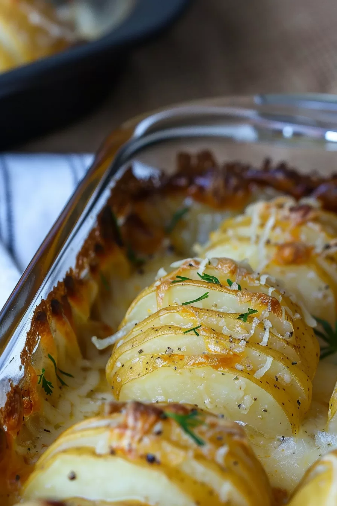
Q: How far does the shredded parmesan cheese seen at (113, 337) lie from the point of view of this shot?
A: Depth: 0.255 m.
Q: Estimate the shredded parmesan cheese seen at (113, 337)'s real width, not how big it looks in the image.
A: Something like 0.002 m.
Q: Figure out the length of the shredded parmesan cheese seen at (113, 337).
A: Maybe 0.014 m.
